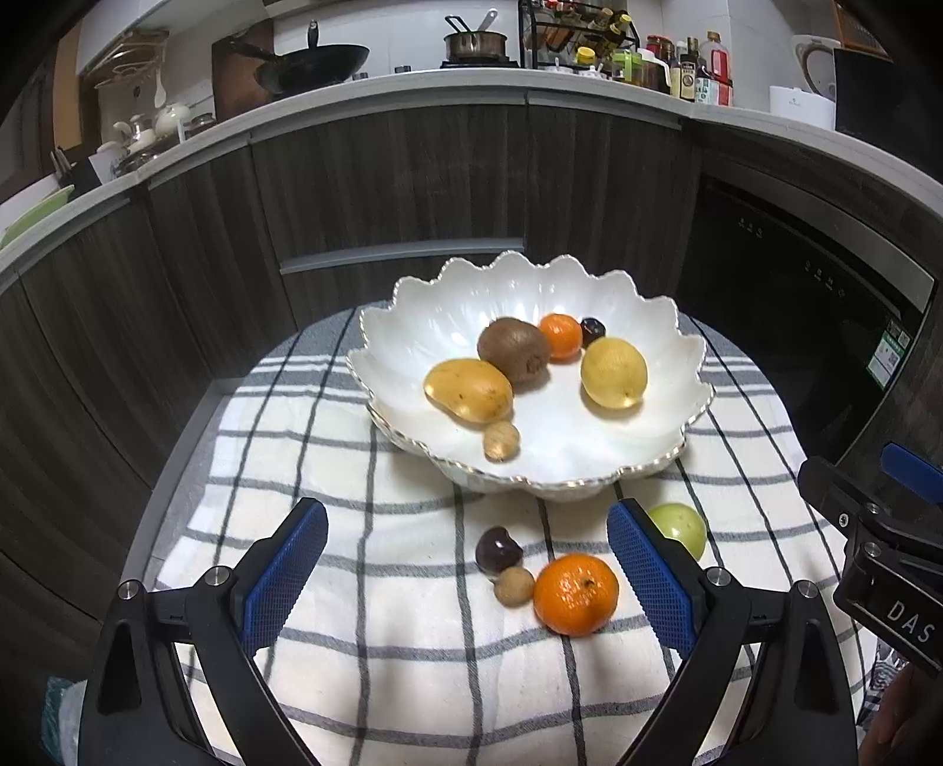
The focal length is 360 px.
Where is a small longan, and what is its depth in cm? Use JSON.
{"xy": [501, 439], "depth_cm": 24.4}
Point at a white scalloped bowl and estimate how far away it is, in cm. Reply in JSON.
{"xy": [679, 376], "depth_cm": 25.8}
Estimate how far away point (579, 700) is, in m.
0.139
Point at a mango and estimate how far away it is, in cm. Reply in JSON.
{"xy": [468, 389], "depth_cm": 26.3}
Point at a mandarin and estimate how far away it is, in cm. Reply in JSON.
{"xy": [560, 336], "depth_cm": 31.2}
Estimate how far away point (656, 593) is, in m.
0.072
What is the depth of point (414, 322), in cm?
33.4
